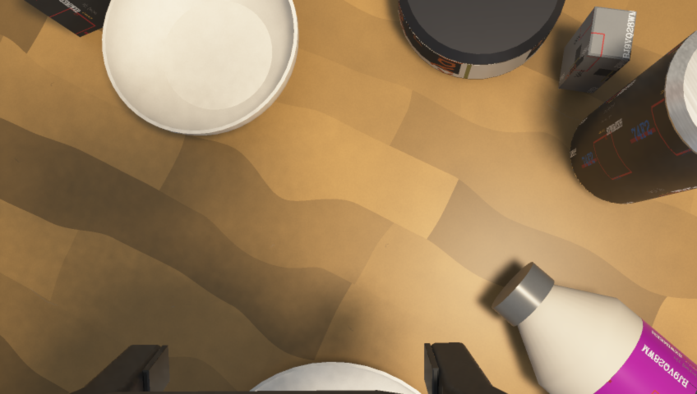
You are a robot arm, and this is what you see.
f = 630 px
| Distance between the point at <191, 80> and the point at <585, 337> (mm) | 246 |
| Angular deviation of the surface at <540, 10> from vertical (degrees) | 90 |
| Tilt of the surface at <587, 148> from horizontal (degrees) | 90 |
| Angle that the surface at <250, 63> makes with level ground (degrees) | 0 |
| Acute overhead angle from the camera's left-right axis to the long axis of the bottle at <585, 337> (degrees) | 42 |
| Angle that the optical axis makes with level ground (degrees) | 82 |
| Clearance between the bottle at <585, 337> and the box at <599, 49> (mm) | 96 |
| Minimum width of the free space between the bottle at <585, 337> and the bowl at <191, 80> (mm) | 151 |
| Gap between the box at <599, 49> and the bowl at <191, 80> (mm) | 138 |
